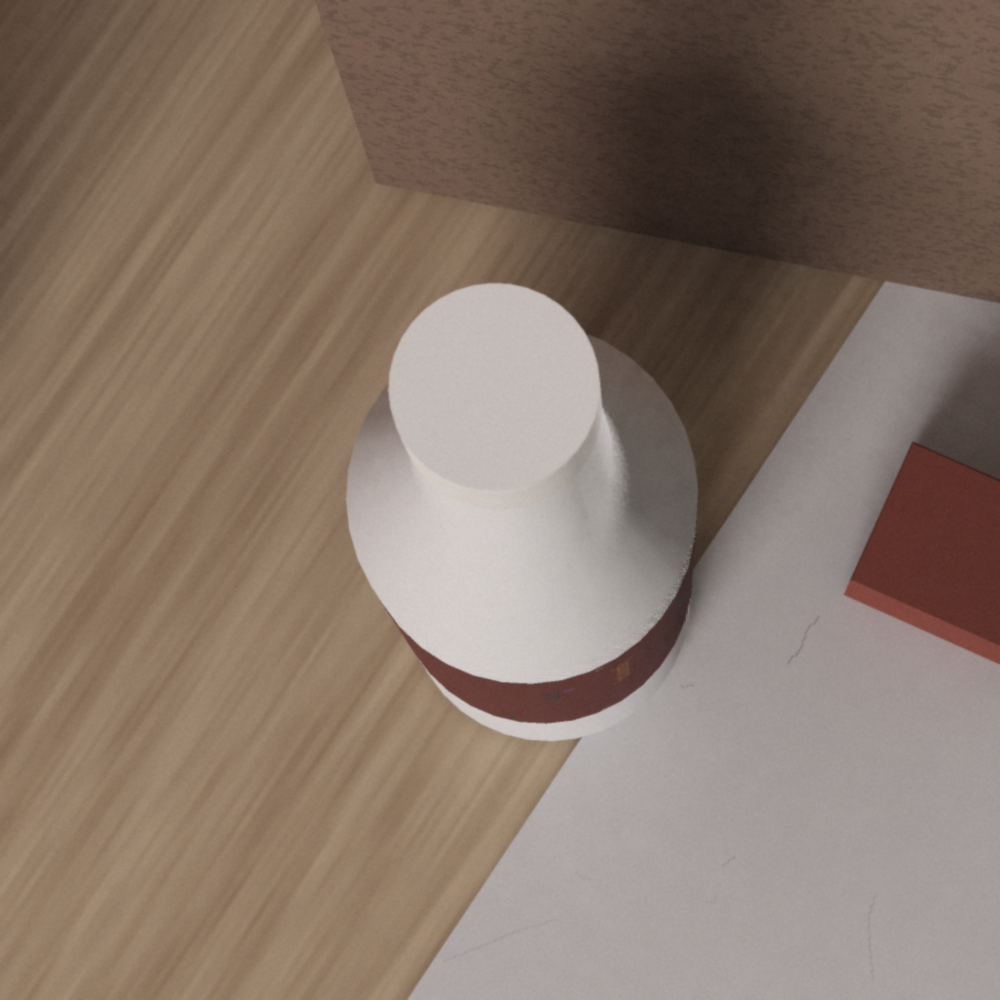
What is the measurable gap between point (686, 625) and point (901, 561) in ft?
0.153

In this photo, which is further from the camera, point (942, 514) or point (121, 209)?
point (121, 209)

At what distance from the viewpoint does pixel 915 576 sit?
658 millimetres

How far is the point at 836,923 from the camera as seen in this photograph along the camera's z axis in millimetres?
669

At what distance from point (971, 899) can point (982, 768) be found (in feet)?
0.090

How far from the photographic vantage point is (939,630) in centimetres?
66.8

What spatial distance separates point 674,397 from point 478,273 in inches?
1.99

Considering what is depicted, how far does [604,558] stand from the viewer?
519 millimetres

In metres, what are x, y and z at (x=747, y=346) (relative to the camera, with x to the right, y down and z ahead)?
(0.053, -0.033, 0.691)

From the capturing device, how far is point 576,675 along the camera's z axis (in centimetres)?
56.5

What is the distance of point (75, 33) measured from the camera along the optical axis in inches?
27.94

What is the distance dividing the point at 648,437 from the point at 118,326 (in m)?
0.205

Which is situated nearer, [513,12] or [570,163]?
[513,12]

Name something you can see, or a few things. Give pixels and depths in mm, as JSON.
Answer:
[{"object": "bottle", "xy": [526, 514], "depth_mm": 479}]

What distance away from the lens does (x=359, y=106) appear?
64.0 centimetres

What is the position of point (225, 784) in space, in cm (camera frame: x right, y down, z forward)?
(-5.8, 6.0, 68.1)

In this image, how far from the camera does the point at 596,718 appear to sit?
2.129ft

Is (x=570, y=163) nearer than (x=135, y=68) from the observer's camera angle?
Yes
